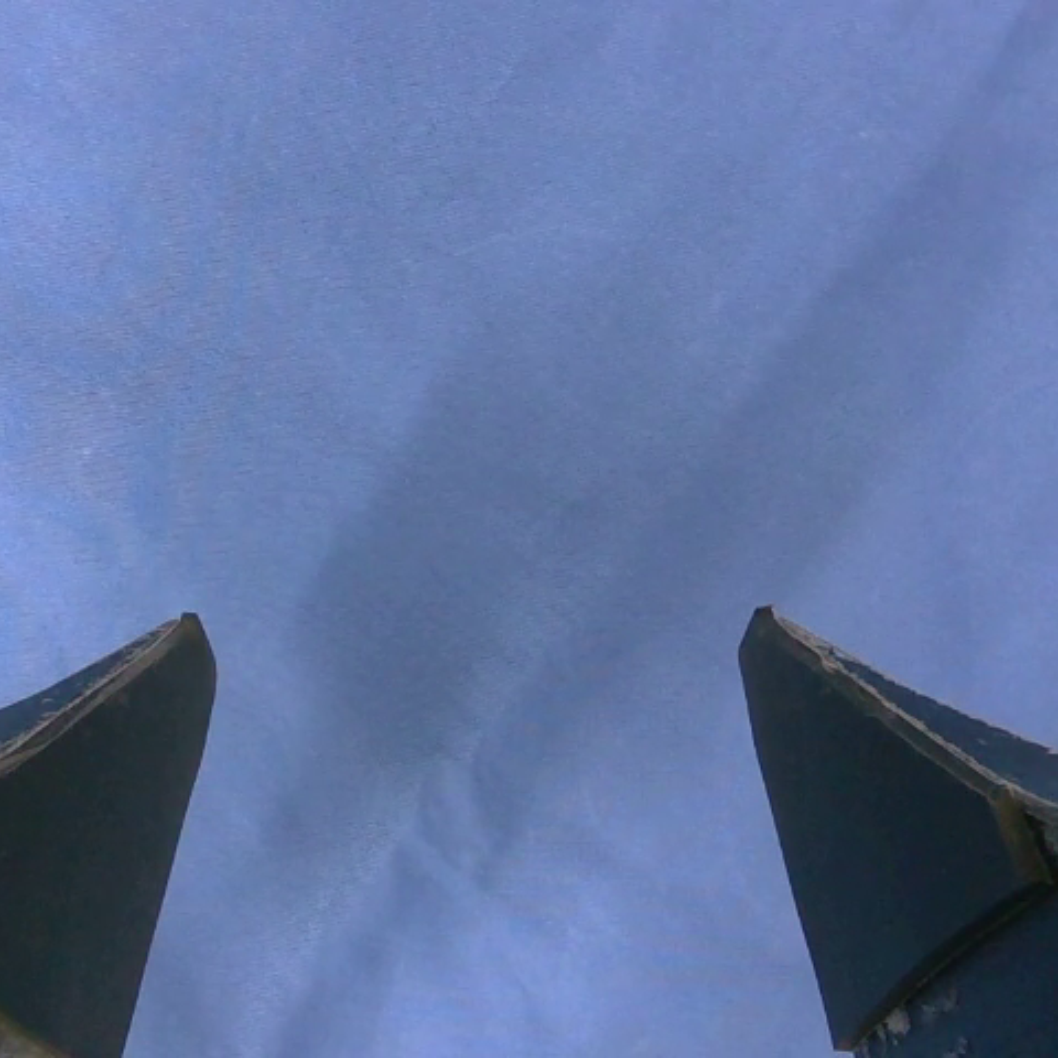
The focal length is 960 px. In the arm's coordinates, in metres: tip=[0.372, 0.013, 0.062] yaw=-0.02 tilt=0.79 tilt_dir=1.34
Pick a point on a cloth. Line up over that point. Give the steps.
Cloth: at (466, 340)
Spot straight below the gripper: (425, 585)
Gap right in the image ≈ 0.008 m
Gap up in the image ≈ 0.050 m
Image right, in the arm's axes = (cos(yaw), sin(yaw)) = (cos(-0.02), sin(-0.02)) = (1.000, -0.020)
Image up, in the arm's axes = (-sin(yaw), cos(yaw)) = (0.020, 1.000)
Move = gap right × image right + gap up × image up = 0.008 × (1.000, -0.020) + 0.050 × (0.020, 1.000) = (0.009, 0.050) m
Target = tip + move = (0.372, 0.013) + (0.009, 0.050) = (0.381, 0.063) m
Distance to move = √(0.009² + 0.050²) = 0.051 m
Lined up before the move (within 0.02 m)? 0.051 ≥ 0.02, so no
